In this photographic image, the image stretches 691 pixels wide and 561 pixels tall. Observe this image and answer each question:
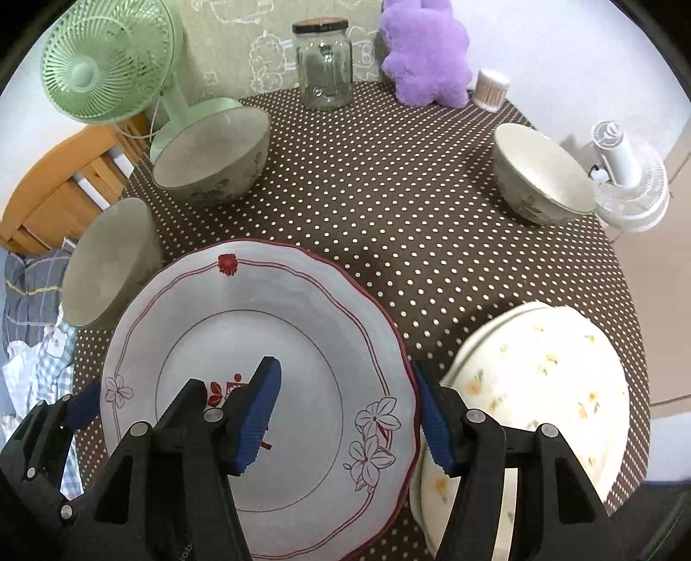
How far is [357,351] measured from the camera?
11.3cm

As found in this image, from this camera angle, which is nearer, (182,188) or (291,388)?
(291,388)

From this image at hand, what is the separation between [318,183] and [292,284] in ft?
0.548

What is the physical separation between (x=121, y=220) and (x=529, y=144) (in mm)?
426

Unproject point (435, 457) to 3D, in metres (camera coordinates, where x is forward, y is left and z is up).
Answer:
(0.074, -0.031, -0.054)

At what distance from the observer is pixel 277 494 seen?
10.5 centimetres

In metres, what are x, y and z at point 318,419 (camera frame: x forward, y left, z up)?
(0.121, 0.012, -0.061)

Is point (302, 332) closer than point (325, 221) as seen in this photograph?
Yes

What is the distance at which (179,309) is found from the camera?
133 millimetres

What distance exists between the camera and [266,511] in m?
0.099

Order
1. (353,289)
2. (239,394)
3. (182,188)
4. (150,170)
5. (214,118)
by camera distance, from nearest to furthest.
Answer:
1. (239,394)
2. (353,289)
3. (182,188)
4. (214,118)
5. (150,170)

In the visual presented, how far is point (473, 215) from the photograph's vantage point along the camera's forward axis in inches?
9.19

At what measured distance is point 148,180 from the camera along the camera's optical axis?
0.939 feet

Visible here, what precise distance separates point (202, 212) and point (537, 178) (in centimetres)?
37.5

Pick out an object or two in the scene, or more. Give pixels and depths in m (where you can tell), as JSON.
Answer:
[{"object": "green fan", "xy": [103, 64]}, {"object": "cotton-swab tub", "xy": [490, 88], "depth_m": 0.281}, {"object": "purple plush toy", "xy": [427, 56]}, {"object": "red-rimmed plate", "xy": [306, 403], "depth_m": 0.124}, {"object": "counter", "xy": [388, 207], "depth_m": 0.238}, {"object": "glass jar", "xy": [324, 64]}]

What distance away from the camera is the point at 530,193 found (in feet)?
0.554

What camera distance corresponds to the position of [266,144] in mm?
201

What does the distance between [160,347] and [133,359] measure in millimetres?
20
